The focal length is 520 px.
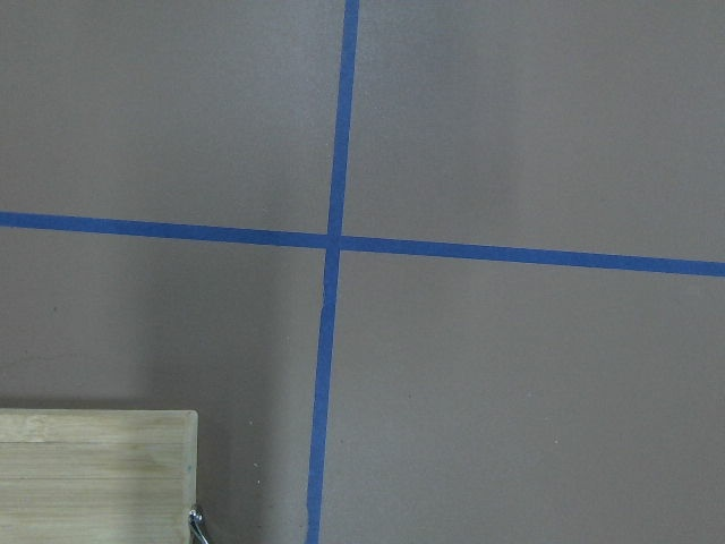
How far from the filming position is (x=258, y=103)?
37.9cm

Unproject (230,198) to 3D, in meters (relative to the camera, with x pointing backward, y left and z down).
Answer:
(-0.374, 0.094, -0.051)

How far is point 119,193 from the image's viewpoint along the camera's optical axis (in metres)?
0.37

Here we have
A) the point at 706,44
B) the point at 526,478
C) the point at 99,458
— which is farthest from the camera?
the point at 706,44

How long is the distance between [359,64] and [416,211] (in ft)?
0.38

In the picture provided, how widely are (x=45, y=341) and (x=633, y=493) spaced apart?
1.406 feet

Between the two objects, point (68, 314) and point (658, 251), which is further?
point (658, 251)

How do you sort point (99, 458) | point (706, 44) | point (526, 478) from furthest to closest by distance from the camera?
point (706, 44)
point (526, 478)
point (99, 458)

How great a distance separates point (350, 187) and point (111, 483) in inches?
10.05

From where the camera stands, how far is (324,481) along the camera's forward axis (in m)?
0.36

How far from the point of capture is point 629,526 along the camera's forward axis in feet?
1.22

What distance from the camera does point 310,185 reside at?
1.238 ft

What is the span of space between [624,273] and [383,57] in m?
0.24

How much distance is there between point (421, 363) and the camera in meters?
0.37

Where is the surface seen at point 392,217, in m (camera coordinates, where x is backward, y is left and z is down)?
(-0.379, -0.022, -0.038)

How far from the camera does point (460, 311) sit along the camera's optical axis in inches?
14.83

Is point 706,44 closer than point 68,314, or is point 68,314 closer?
point 68,314

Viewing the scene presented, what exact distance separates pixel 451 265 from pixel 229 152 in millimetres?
180

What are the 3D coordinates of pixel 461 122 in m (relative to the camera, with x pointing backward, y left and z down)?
(-0.386, -0.073, -0.109)

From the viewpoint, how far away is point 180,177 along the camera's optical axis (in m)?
0.37

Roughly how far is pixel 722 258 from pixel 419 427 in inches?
10.18

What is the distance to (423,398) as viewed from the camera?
0.37 meters
